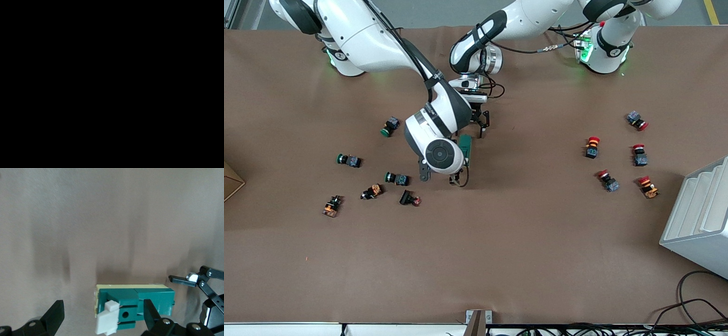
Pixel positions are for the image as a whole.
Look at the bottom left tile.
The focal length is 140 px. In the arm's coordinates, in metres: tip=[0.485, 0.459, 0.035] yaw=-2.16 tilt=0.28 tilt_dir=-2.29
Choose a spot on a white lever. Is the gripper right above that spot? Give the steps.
White lever: pixel (106, 325)
Where the gripper would land: (104, 301)
Offset right in the image: about -0.001 m
Offset up in the image: about -0.021 m
Image right, in the arm's axes = (cos(yaw), sin(yaw)) = (cos(-2.16), sin(-2.16)) = (-0.556, -0.831)
Image up, in the arm's axes = (-sin(yaw), cos(yaw)) = (0.831, -0.556)
Move = offset right * image right + offset up * image up = -0.001 * (-0.556, -0.831) + (-0.021) * (0.831, -0.556) = (-0.017, 0.013) m
Goal = tip + move = (0.485, 0.459) + (-0.017, 0.013) = (0.468, 0.472) m
Distance to move = sqrt((-0.017)^2 + 0.013^2) = 0.021 m
Lined up (within 0.02 m)? 0.021 >= 0.02, so no
